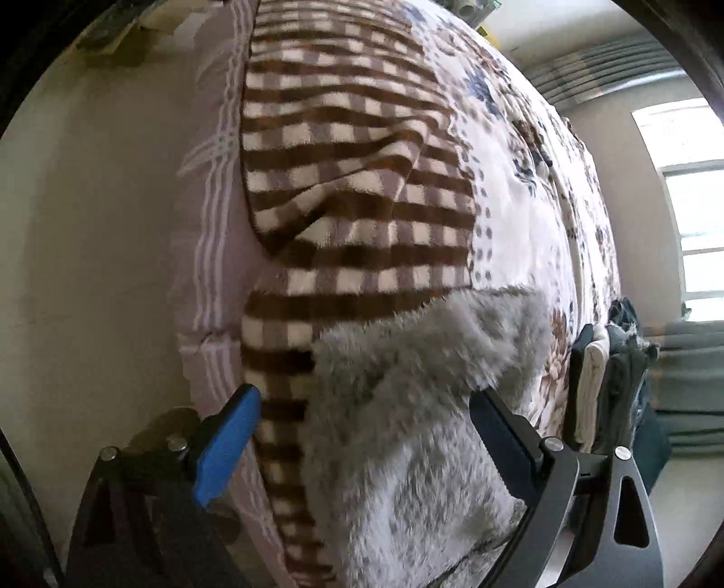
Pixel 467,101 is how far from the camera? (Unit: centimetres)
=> Maybe 23.3 cm.
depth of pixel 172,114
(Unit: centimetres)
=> That's 9.6 cm.
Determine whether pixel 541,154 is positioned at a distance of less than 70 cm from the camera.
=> yes
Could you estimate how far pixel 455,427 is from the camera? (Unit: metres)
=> Approximately 0.126 m.
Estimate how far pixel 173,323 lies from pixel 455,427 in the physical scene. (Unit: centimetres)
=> Roughly 14.4 cm in a straight line.
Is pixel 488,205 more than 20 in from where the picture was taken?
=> no
